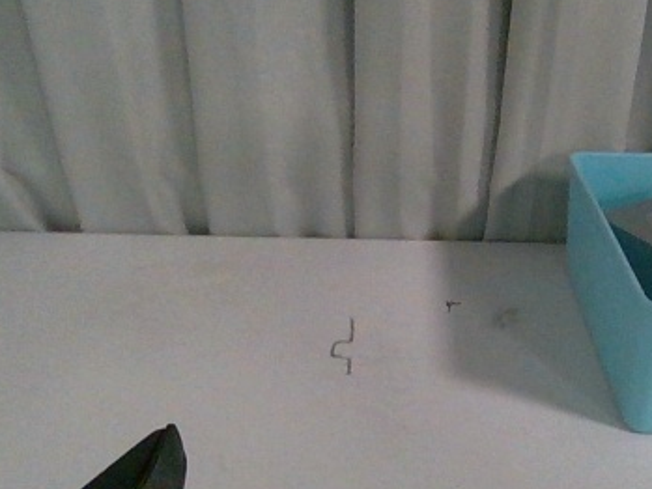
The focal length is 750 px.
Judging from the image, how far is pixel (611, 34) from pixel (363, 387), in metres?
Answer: 0.325 m
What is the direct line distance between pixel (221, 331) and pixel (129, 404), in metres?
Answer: 0.094 m
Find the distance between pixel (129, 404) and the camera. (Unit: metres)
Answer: 0.514 m
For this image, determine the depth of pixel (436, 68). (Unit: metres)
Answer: 0.594 m
